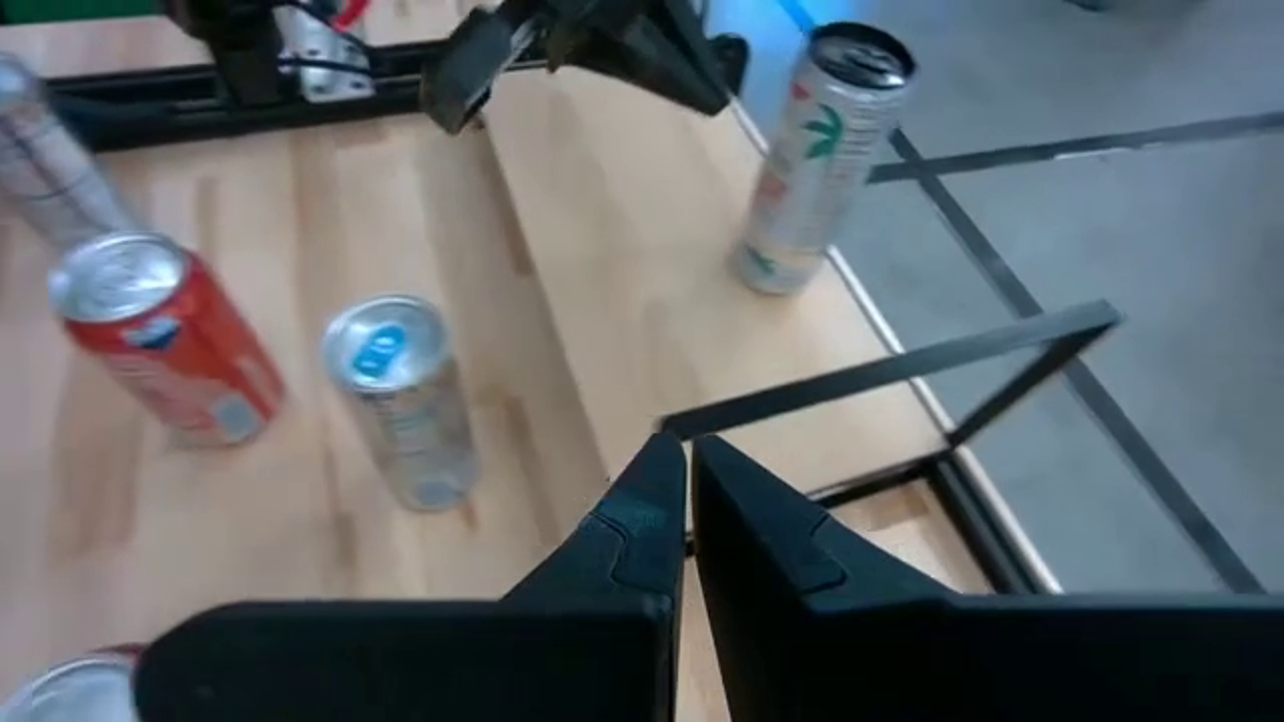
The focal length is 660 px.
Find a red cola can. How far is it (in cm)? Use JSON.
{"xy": [149, 313], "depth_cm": 28.8}
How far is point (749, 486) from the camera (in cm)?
8.4
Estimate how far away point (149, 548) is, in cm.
34.5
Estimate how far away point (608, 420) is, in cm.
36.6
